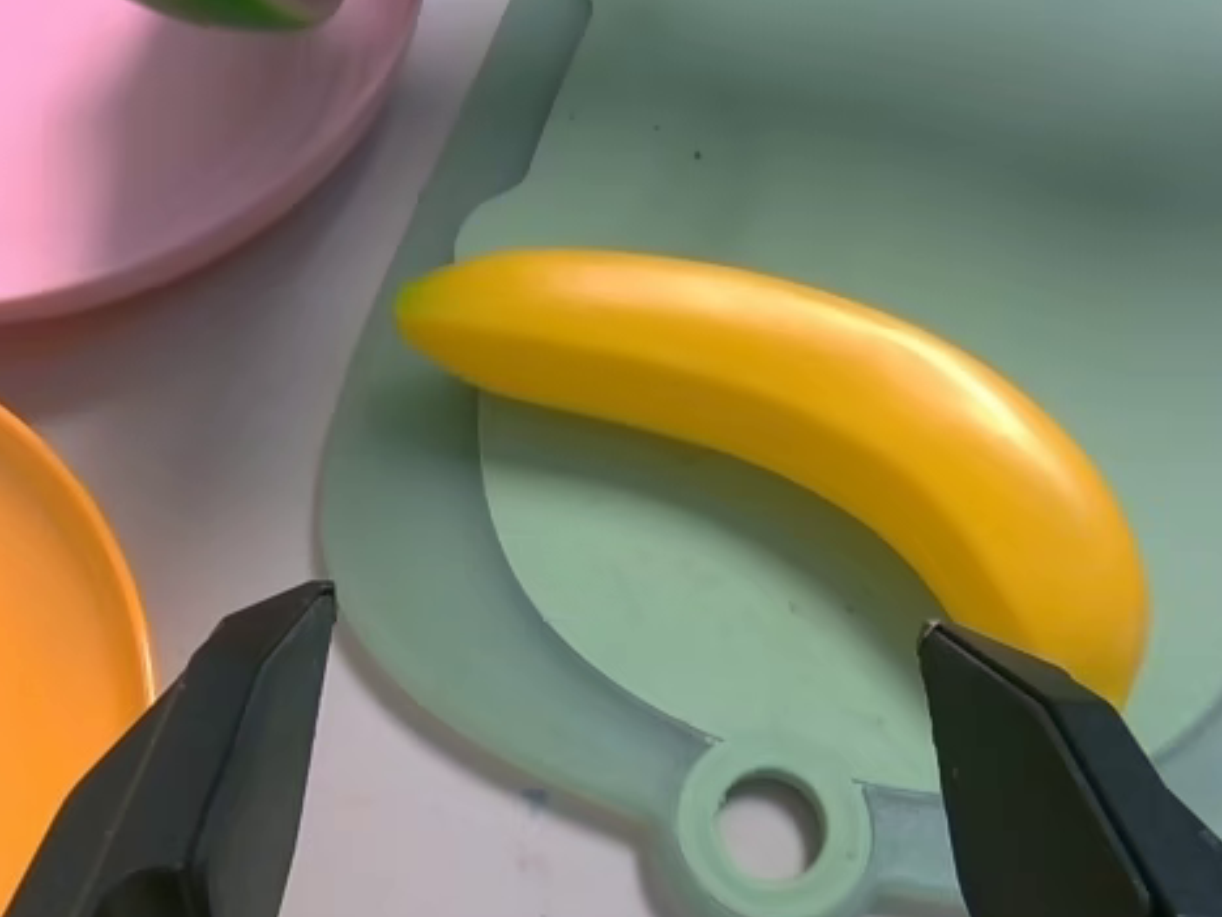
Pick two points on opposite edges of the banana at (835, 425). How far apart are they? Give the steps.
True size ≈ 14.0 cm
Edge pixels: (492, 255), (1145, 579)
Size in the image = sqrt((1145 - 492)^2 + (579 - 255)^2) = 729 px
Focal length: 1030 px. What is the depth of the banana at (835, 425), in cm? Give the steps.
Depth = focal length * true size / size in the image = 1030 * 14.0 / 729 = 19.8 cm
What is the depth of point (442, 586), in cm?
22.1
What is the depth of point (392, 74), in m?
0.25
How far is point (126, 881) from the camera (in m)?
0.08
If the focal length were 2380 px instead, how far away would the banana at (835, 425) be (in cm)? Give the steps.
Depth = focal length * true size / size in the image = 2380 * 14.0 / 729 = 45.7 cm
